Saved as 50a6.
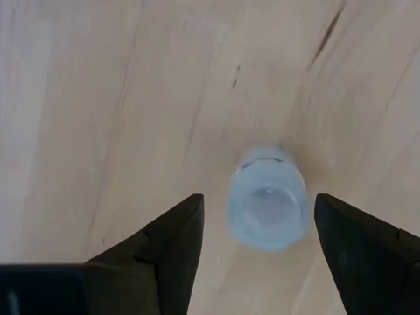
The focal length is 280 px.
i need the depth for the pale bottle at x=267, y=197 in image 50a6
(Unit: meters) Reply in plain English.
Roughly 0.104 m from the viewpoint.
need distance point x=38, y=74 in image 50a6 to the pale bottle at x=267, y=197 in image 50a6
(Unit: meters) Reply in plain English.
About 0.156 m.
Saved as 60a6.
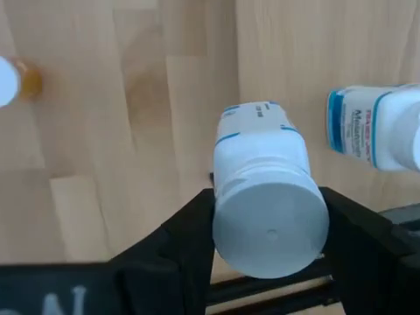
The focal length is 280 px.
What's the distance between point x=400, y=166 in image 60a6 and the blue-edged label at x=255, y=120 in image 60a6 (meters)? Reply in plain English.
Close to 0.095 m.
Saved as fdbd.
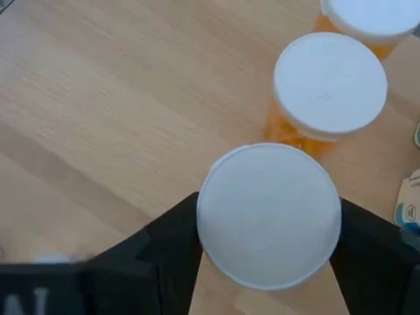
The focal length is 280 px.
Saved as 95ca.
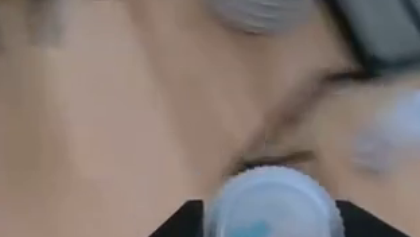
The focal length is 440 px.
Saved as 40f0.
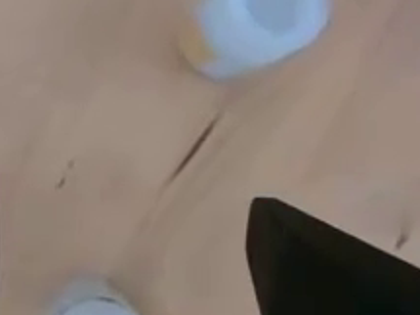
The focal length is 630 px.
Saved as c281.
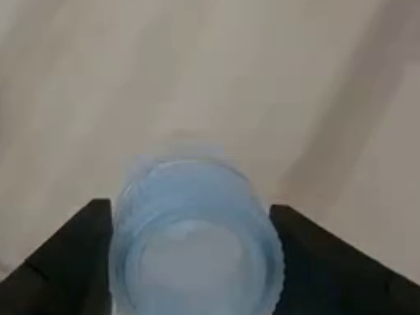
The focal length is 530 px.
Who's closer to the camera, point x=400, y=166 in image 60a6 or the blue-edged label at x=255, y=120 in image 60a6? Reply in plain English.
Should be the blue-edged label at x=255, y=120 in image 60a6.
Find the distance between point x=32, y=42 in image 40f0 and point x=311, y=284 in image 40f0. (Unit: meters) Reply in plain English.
Estimated: 0.176 m.
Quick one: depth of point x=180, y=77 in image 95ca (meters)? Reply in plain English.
0.466 m, roughly.
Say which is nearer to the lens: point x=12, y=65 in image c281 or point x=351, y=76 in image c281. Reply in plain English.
Point x=12, y=65 in image c281, by the look of it.
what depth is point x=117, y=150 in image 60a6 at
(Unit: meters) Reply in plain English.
Its depth is about 0.334 m.
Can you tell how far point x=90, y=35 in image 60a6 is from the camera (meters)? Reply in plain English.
About 0.299 m.
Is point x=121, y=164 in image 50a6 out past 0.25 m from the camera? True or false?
false
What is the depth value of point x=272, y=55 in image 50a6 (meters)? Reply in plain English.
The depth is 0.147 m.
